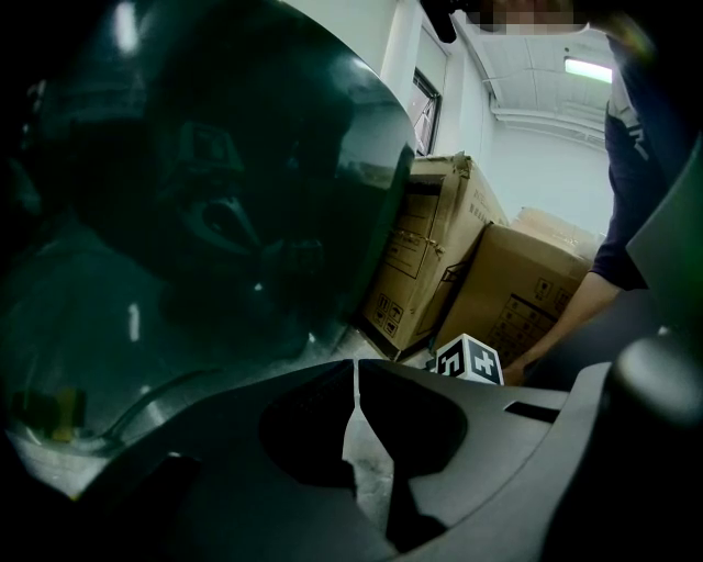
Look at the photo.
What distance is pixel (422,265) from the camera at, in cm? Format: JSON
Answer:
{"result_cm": 35.1}
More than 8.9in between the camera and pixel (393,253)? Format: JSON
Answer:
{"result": true}
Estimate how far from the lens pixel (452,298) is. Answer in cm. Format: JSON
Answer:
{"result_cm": 43.7}
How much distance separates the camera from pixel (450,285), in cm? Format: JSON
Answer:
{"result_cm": 39.1}
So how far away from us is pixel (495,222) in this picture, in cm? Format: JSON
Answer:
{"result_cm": 37.9}
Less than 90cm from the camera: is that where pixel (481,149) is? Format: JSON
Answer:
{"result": false}
